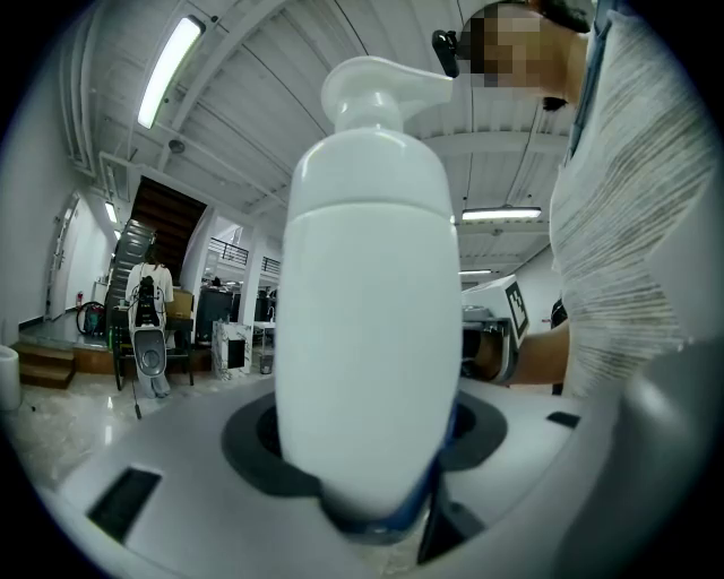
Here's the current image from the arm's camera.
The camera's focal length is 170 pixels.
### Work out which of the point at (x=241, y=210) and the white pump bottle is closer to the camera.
the white pump bottle

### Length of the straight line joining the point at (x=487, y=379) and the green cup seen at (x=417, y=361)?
I can't spot any green cup.

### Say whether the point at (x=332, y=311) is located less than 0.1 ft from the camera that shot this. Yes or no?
no

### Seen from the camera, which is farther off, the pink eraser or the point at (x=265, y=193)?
I'd need a view that shows the pink eraser, and this one doesn't.

